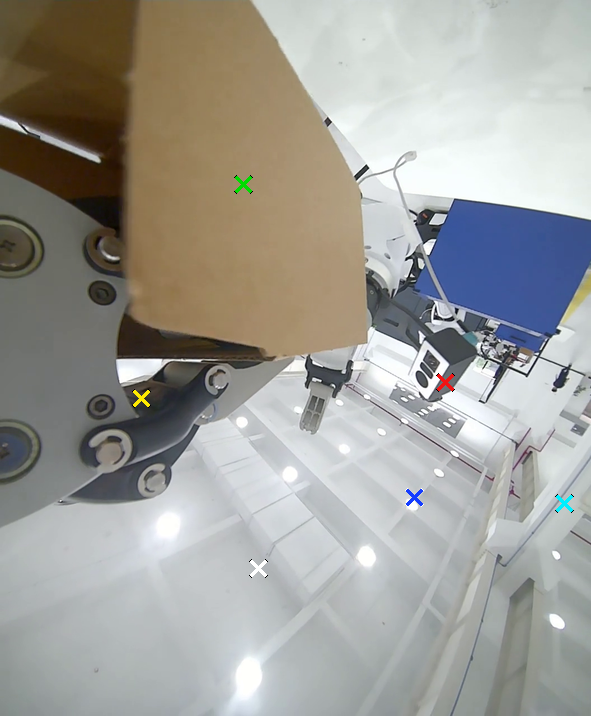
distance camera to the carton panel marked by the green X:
0.07 m.
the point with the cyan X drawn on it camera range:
4.39 m.
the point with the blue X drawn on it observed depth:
6.00 m.
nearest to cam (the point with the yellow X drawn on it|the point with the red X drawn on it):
The point with the yellow X drawn on it.
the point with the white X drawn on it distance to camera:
3.73 m.
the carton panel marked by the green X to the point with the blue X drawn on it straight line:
7.47 m.
